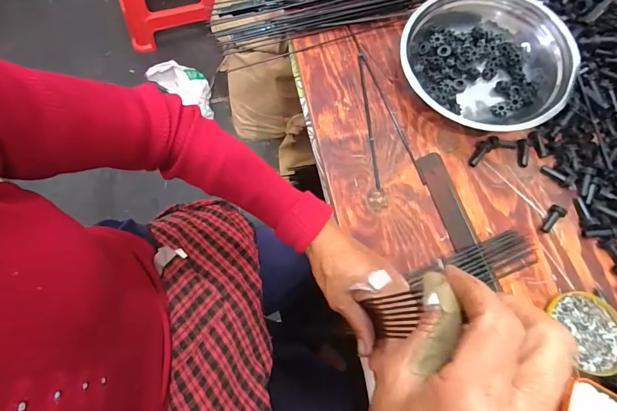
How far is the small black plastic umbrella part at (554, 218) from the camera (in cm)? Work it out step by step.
Edge pixels: (561, 206), (541, 232)
Actual size ≈ 4.2 cm
Size in pixels = sqrt((561 - 541)^2 + (232 - 206)^2) = 33 px
Focal length ≈ 370 px
Distance from the camera = focal length * actual size / size in pixels = 370 * 4.2 / 33 = 47.1 cm
